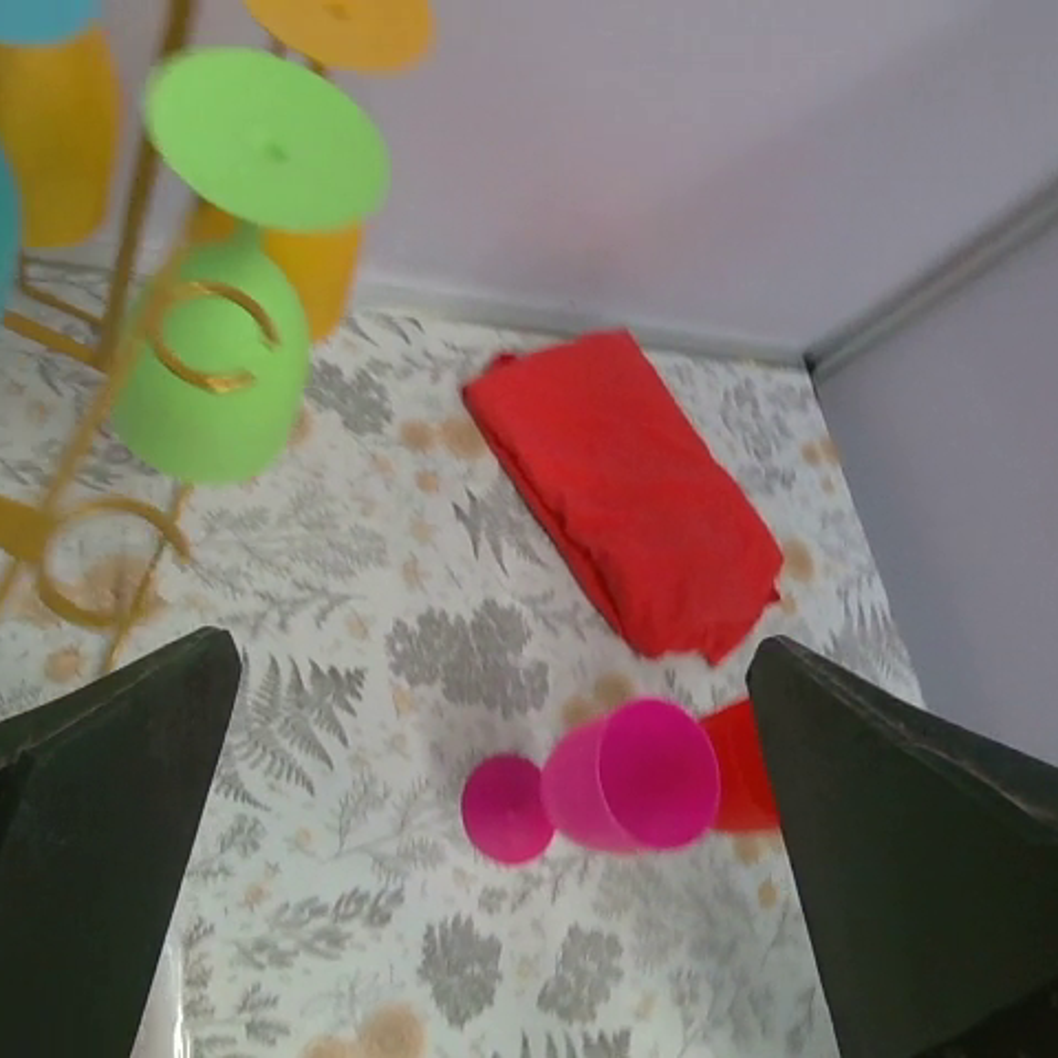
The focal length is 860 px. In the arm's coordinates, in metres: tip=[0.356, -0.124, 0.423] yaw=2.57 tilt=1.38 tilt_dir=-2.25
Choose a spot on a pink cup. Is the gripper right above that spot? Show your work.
Pink cup: at (633, 776)
Where the gripper would land: (129, 875)
Error right in the image ≈ 0.263 m
Error up in the image ≈ 0.060 m
Image right, in the arm's axes = (cos(yaw), sin(yaw)) = (cos(2.57), sin(2.57)) = (-0.841, 0.541)
Image up, in the arm's axes = (-sin(yaw), cos(yaw)) = (-0.541, -0.841)
Move = error right · image right + error up · image up = 0.263 · (-0.841, 0.541) + 0.060 · (-0.541, -0.841) = (-0.254, 0.092) m
Target = tip + move = (0.356, -0.124) + (-0.254, 0.092) = (0.102, -0.032) m
Distance to move = √((-0.254)² + 0.092²) = 0.270 m
Lined up (within 0.02 m)? 0.270 ≥ 0.02, so no
